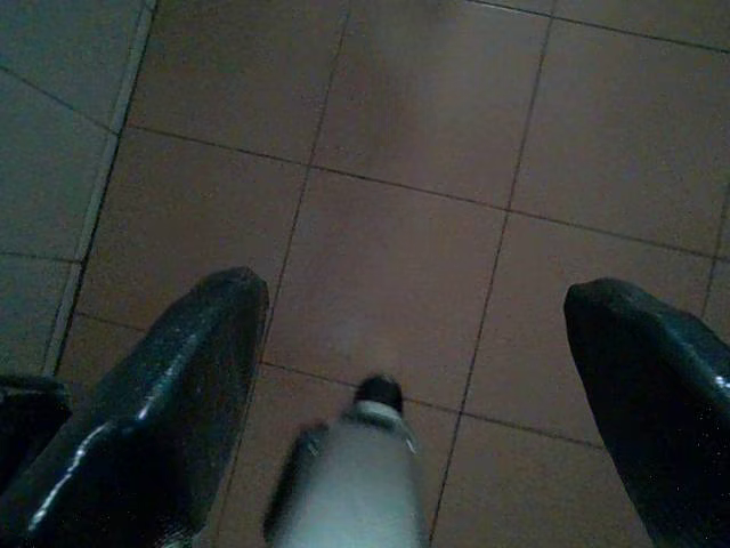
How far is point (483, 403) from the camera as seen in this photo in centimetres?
65.3

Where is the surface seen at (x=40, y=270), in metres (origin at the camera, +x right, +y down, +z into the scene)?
(-0.455, 0.001, 0.645)

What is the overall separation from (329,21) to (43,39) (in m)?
0.371

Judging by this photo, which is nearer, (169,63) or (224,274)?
(224,274)

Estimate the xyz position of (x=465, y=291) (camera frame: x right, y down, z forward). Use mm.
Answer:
(145, 33, 664)

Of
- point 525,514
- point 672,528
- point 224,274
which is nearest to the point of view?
point 672,528

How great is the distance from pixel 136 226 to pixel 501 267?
53.2 centimetres

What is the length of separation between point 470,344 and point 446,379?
0.061 m

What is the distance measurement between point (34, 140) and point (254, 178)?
0.273 meters

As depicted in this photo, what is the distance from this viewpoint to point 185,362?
0.064 metres

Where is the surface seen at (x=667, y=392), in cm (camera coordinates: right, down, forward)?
(4.4, 1.8, 6.6)

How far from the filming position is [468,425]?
2.140ft

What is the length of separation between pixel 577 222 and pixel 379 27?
0.411m

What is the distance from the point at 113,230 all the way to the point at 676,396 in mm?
734

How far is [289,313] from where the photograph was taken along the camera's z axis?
0.666 m

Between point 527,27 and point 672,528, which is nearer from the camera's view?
point 672,528

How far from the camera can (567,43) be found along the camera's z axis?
2.251 ft

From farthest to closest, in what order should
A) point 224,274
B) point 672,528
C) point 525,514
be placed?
point 525,514 > point 224,274 > point 672,528

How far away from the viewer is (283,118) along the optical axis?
2.241 feet

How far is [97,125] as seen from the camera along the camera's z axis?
67.6 cm

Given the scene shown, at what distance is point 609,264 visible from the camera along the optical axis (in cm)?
66.2

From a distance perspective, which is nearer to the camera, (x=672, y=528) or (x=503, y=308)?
(x=672, y=528)

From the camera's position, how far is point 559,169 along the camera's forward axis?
67.4 cm
